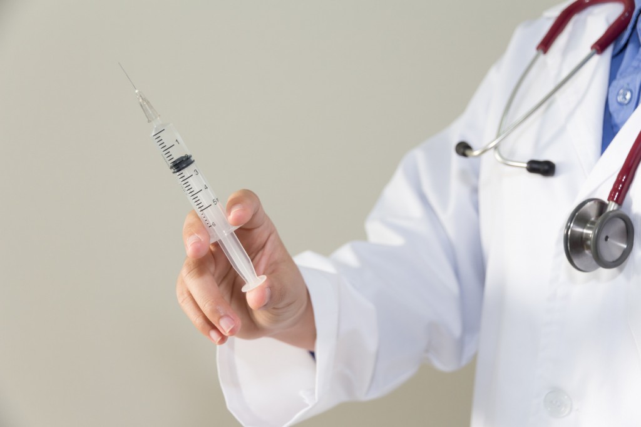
Operator: Is the width of the stethoscope chest piece at column 597, row 236 above 31 mm?
Robot: yes
Operator: Edge to edge, how wide is the syringe needle at column 143, row 102? Answer in a sentence.
Robot: A gripper closing on the syringe needle at column 143, row 102 needs an opening of about 5 mm.
Operator: Pick the larger object: the syringe at column 199, row 191 or the syringe needle at column 143, row 102. Answer in a sentence.
Robot: Out of the syringe at column 199, row 191 and the syringe needle at column 143, row 102, the one that is bigger in person is the syringe.
